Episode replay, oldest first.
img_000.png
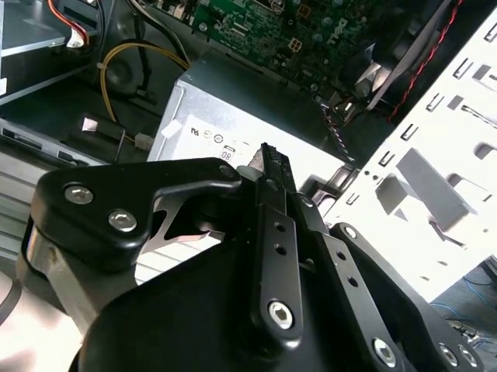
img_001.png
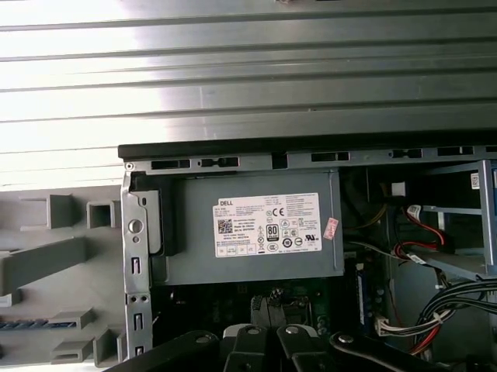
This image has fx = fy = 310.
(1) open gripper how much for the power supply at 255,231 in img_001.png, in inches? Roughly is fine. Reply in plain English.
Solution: My estimate is 3 in.
